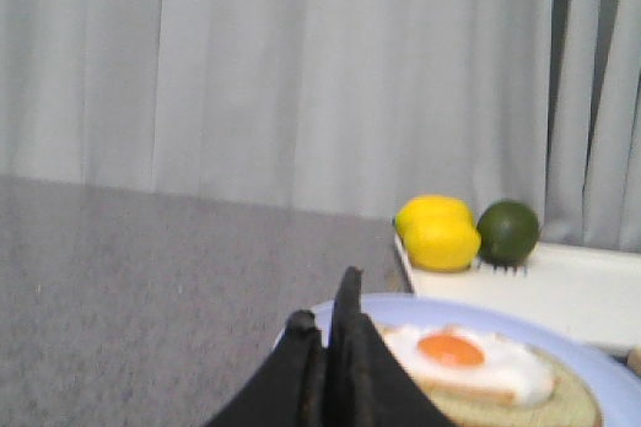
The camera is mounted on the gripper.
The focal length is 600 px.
[INFO] the lemon located at (442, 244) est. width (meters): 0.053
[INFO] the lemon located at (442, 244) estimated length (meters): 0.076
[INFO] the lemon located at (442, 244) depth from viewpoint (meters): 0.593
